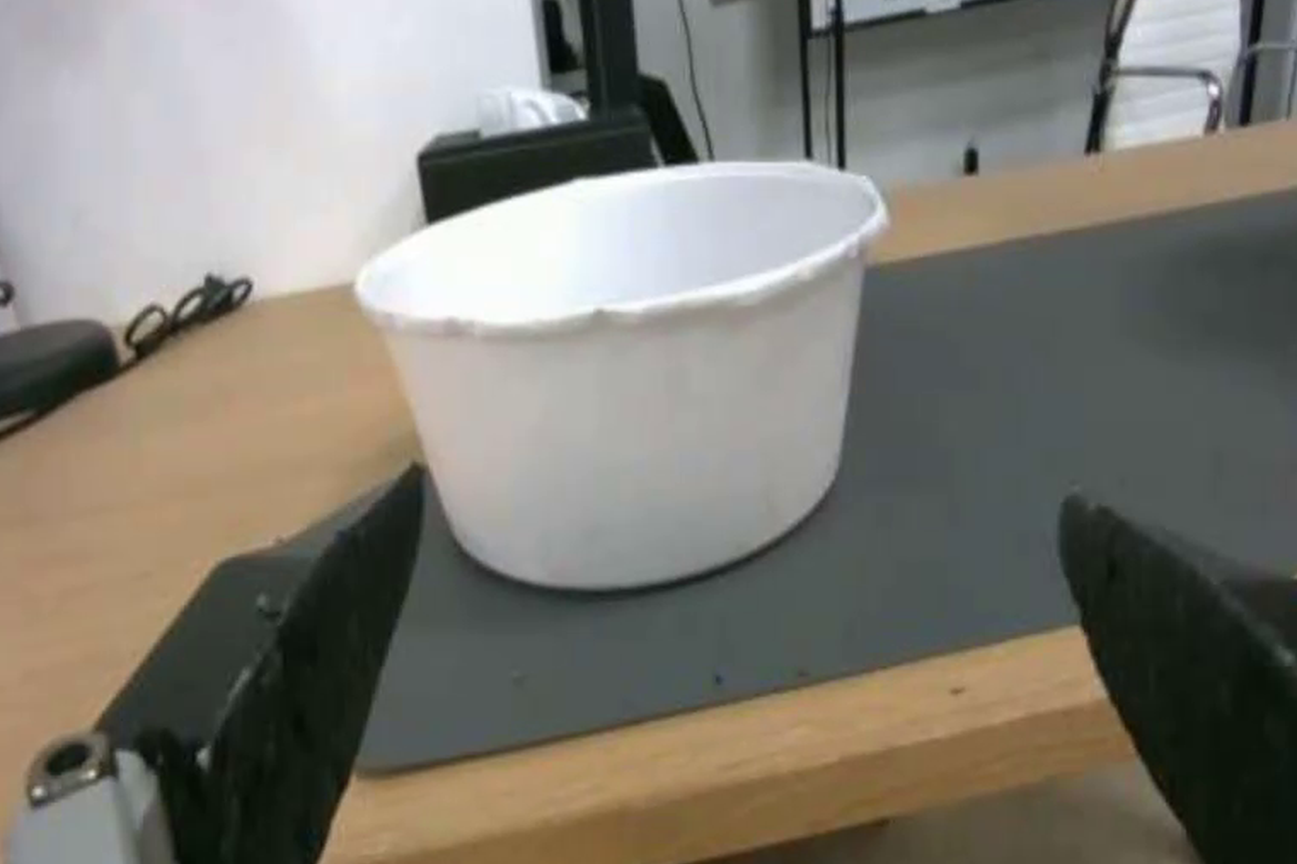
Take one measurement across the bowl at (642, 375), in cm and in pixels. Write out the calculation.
Real span ≈ 17.7 cm
Edges: (419, 438), (858, 316)
Span in the image = √((858 − 419)² + (438 − 316)²) = 456 px
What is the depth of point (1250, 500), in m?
0.325
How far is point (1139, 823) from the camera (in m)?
1.248
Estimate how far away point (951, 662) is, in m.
0.274
